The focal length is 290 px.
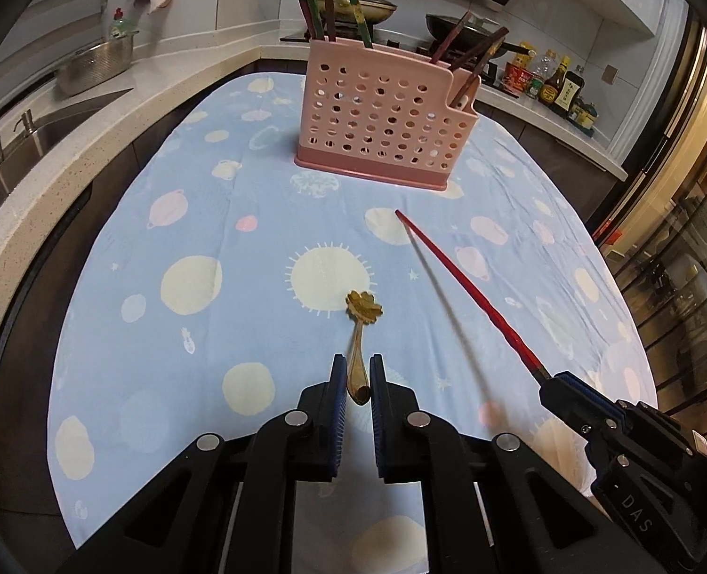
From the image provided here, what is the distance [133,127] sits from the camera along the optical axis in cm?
25.6

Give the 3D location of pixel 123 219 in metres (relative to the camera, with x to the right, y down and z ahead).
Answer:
(-0.229, -0.067, 0.215)

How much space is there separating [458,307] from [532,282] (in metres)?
0.112

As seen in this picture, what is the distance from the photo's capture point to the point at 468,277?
25.1cm

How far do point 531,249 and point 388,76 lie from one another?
250 millimetres

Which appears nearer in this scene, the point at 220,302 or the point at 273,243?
the point at 220,302

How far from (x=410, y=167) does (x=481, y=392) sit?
24.3cm

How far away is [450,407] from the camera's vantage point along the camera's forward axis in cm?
17.8

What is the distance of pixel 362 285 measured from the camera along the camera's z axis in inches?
8.81

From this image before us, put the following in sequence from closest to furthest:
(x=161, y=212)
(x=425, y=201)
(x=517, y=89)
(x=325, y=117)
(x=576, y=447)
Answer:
(x=576, y=447), (x=161, y=212), (x=325, y=117), (x=425, y=201), (x=517, y=89)

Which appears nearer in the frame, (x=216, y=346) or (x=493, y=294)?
(x=216, y=346)

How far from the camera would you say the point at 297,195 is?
27.0 cm

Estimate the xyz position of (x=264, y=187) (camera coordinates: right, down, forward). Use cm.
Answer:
(-8.9, -9.9, 26.9)

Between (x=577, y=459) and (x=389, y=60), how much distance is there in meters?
0.388

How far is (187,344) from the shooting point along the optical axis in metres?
0.170

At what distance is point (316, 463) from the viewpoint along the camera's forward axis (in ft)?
0.217

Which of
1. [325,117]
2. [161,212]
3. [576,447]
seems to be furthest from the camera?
[325,117]

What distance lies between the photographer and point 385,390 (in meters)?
0.099

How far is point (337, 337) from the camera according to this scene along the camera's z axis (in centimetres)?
19.5

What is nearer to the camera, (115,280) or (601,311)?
(115,280)

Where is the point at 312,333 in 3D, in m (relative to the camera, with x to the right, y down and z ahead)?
(-0.028, 0.032, 0.193)

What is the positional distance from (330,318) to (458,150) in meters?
0.238

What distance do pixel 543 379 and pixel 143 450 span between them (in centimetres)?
24.2
